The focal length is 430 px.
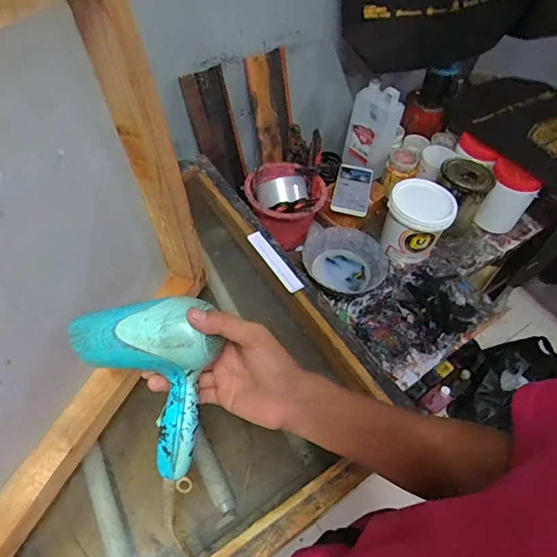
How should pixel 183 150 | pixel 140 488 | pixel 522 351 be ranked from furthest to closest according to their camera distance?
1. pixel 522 351
2. pixel 183 150
3. pixel 140 488

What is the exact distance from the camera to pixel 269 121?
87.7cm

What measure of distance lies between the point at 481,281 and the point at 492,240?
0.962 feet

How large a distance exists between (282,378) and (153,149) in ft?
0.85

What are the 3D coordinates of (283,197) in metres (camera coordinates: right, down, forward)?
(0.009, -0.149, 0.790)

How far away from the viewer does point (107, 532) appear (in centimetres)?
50.3

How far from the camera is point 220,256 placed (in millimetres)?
803

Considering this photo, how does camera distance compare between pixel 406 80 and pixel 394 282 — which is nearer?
pixel 394 282

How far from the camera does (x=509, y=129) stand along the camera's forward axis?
1.00m

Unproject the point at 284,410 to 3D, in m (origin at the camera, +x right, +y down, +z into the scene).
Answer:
(0.005, 0.117, 0.382)

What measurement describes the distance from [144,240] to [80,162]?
0.13m

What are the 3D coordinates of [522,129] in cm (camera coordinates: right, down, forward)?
(56.6, -34.7, 99.3)

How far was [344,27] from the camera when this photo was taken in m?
0.90

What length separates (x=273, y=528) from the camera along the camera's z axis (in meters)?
0.45

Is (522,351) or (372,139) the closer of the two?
(372,139)

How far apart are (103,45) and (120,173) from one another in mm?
131

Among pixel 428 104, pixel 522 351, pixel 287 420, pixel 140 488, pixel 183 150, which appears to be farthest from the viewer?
pixel 522 351

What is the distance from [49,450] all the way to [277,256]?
1.258 feet

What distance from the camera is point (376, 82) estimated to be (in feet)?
2.88

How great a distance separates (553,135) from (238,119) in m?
0.68

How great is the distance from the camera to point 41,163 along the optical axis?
36.6 centimetres

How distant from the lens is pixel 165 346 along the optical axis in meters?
0.38

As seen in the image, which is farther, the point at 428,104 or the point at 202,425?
the point at 428,104
